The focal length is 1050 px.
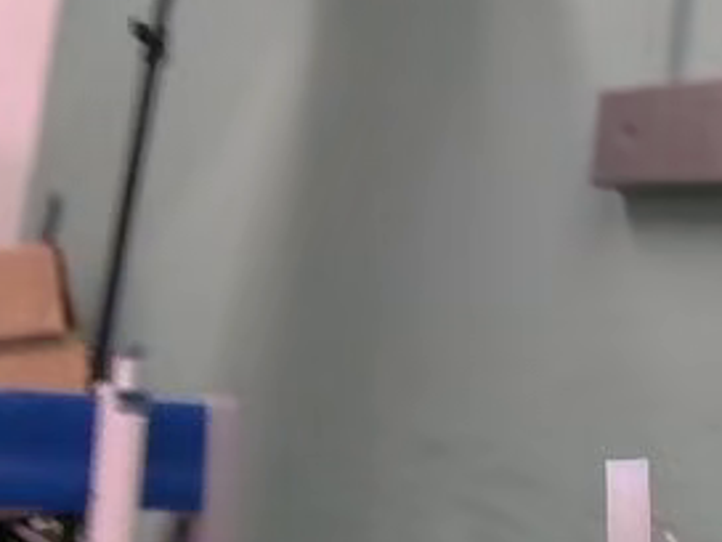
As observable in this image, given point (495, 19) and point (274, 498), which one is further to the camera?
point (274, 498)

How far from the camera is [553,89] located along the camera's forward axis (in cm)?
104.1

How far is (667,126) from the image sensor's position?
84.3 centimetres

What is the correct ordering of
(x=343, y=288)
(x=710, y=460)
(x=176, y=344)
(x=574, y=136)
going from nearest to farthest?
1. (x=710, y=460)
2. (x=574, y=136)
3. (x=343, y=288)
4. (x=176, y=344)

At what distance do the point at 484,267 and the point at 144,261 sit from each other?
978 mm

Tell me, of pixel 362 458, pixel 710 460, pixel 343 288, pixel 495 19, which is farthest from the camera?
pixel 343 288

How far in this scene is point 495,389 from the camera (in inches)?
41.58

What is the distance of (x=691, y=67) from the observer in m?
0.883

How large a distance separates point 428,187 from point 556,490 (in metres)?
0.404

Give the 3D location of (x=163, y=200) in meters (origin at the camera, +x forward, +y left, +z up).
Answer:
(1.910, 0.334, 0.124)

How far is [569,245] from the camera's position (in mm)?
988

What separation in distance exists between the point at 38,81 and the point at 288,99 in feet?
4.256

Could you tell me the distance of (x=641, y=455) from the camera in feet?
2.868

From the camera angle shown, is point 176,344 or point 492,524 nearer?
point 492,524

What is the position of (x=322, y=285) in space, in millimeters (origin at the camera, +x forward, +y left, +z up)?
(1389, 45, -18)

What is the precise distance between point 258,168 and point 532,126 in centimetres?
63.0

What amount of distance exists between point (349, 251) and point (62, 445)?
0.703 metres

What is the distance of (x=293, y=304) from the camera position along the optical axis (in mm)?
1446

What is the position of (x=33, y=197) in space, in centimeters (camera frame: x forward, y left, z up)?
(259.2, 74.1, 17.2)

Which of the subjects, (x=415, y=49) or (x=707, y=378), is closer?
(x=707, y=378)

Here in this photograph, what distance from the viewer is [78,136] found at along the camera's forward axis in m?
2.392

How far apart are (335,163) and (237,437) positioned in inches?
28.55

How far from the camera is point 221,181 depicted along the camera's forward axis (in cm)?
171.1
